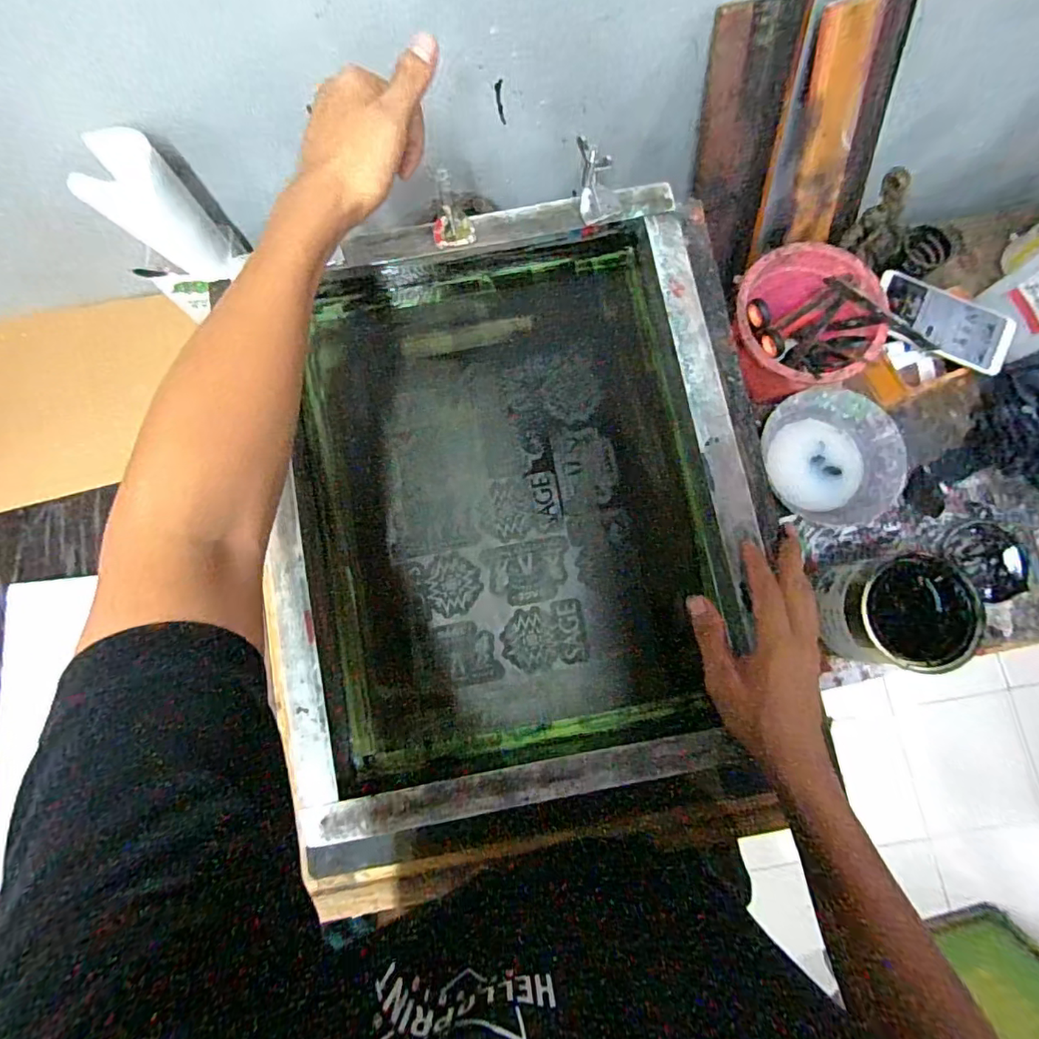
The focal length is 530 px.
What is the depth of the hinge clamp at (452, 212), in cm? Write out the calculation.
Opposite edges: (444, 168), (452, 247)
Real span across the line of sight ≈ 7.1 cm
Span in pixels = √((452 - 444)² + (247 - 168)²) = 79 px
Distance from the camera = focal length · real span / span in pixels = 530 · 7.1 / 79 = 47.6 cm
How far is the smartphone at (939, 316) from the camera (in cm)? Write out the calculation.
Opposite edges: (879, 283), (1014, 338)
Real span across the line of sight ≈ 17.0 cm
Span in pixels = √((1014 - 879)² + (338 - 283)²) = 146 px
Distance from the camera = focal length · real span / span in pixels = 530 · 17.0 / 146 = 61.7 cm
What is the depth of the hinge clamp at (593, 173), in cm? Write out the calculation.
Opposite edges: (582, 135), (586, 225)
Real span across the line of sight ≈ 8.2 cm
Span in pixels = √((586 - 582)² + (225 - 135)²) = 90 px
Distance from the camera = focal length · real span / span in pixels = 530 · 8.2 / 90 = 48.3 cm
